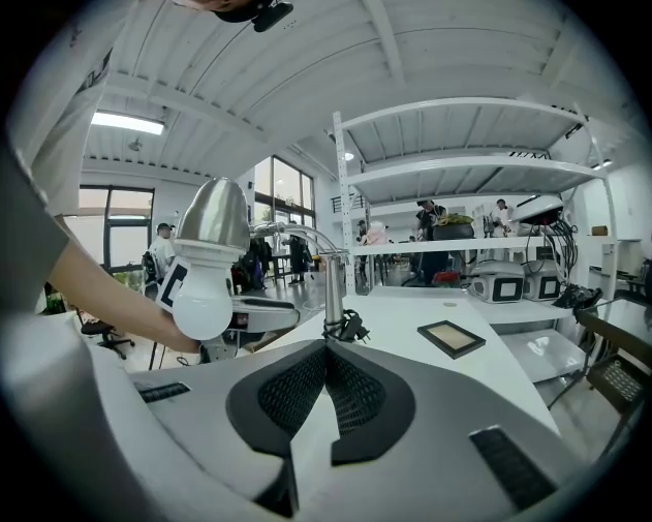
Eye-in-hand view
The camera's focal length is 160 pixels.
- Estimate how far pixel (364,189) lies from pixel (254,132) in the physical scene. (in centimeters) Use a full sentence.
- In the real scene, pixel (254,132) and pixel (364,189) are separated by 191.8 centimeters, point to point.
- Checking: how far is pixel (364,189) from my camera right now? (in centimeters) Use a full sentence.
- The estimated depth of pixel (364,189) from the camera is 98.3 centimeters.
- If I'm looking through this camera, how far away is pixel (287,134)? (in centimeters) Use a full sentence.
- Pixel (287,134) is at a depth of 172.2 centimeters.
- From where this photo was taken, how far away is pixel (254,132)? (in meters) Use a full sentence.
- Pixel (254,132) has a depth from the camera of 1.680 meters.
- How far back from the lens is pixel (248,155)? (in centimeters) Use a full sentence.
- The z-distance from the camera to pixel (248,155) is 211.2 centimeters.
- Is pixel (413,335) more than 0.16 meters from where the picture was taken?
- yes
